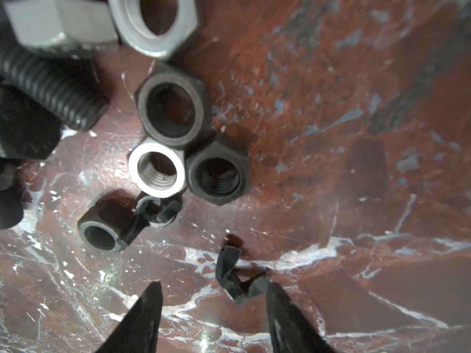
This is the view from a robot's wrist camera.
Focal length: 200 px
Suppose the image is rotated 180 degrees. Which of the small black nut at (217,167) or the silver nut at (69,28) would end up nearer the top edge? the small black nut
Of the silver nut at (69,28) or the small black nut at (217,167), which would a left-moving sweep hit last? the silver nut
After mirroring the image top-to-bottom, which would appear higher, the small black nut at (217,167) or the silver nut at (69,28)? the small black nut
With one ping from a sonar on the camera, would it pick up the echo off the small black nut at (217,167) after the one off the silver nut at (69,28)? yes
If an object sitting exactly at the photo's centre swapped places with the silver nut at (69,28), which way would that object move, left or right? left
